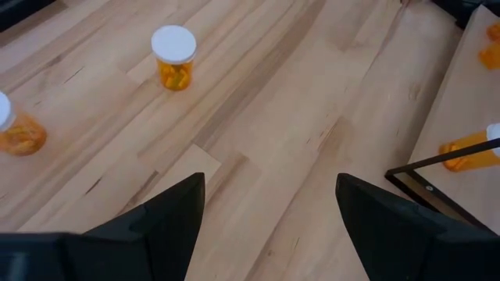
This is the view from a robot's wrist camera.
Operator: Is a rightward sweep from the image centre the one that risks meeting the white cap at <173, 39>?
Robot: no
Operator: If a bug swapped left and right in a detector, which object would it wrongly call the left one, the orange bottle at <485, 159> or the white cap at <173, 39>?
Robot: the orange bottle
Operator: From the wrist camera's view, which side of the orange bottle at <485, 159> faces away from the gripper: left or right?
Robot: right
